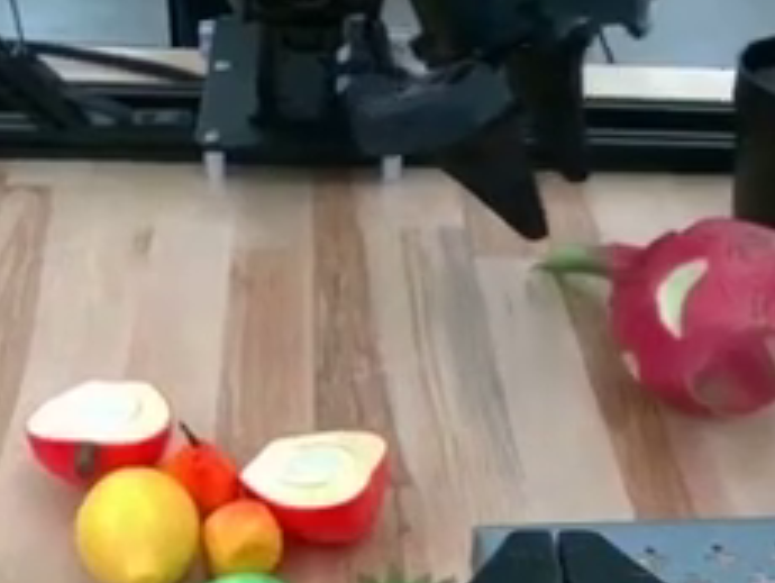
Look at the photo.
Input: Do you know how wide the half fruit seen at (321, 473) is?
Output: approximately 54 millimeters
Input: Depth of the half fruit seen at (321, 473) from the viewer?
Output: approximately 420 millimeters
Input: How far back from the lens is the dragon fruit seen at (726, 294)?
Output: approximately 453 millimeters
